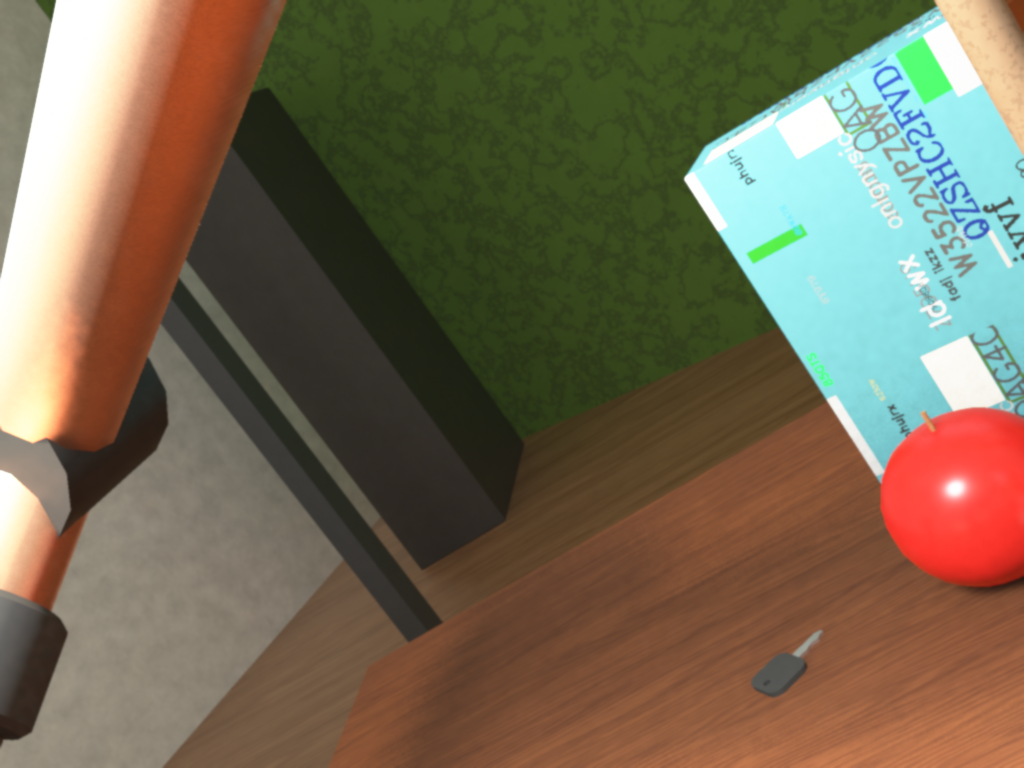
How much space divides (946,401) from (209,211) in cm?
276.8

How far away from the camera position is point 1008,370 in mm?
633

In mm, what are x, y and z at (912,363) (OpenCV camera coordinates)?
(216, -11, 648)

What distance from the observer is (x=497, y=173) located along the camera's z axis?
352.7cm

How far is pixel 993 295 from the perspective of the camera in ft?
2.03

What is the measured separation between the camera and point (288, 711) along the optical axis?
3.13 metres

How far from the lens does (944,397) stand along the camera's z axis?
0.65m

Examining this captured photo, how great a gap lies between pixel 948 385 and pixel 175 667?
320.7cm

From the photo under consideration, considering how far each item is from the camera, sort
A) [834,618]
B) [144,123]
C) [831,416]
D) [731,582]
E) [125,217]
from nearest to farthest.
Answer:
[144,123]
[125,217]
[834,618]
[731,582]
[831,416]

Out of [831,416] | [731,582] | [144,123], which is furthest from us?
[831,416]

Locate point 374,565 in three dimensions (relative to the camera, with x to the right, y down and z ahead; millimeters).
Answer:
(-174, 229, 1523)

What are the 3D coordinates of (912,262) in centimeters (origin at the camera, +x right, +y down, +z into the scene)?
(20.7, -6.3, 62.4)

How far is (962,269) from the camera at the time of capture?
617mm

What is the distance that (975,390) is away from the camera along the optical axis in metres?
0.64

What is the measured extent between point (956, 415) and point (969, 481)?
0.138 ft

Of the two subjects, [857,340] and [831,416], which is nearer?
[857,340]

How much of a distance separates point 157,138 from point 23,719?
0.23 m

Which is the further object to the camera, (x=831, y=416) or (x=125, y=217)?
(x=831, y=416)

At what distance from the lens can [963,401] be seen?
64.9cm

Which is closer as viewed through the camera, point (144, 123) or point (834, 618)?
point (144, 123)

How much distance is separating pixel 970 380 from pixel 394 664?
0.50m

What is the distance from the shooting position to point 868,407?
2.191ft

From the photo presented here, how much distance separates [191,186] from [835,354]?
422 millimetres
